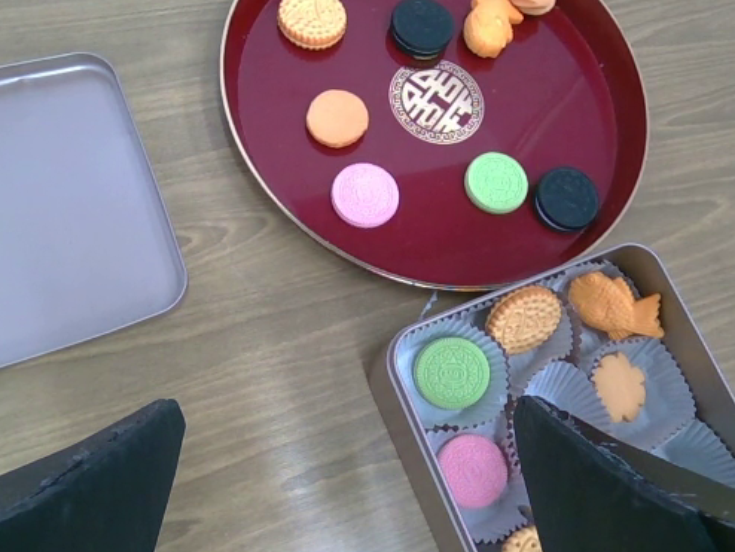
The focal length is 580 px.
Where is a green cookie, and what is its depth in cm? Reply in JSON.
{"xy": [453, 368], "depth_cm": 35.0}
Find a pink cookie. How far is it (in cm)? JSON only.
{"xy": [366, 197], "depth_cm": 37.7}
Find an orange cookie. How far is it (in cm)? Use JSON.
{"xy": [313, 20], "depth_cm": 39.6}
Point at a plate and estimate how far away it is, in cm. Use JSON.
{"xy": [561, 100], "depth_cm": 43.0}
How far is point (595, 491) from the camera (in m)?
0.101
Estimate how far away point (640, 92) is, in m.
0.417
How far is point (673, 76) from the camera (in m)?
0.456
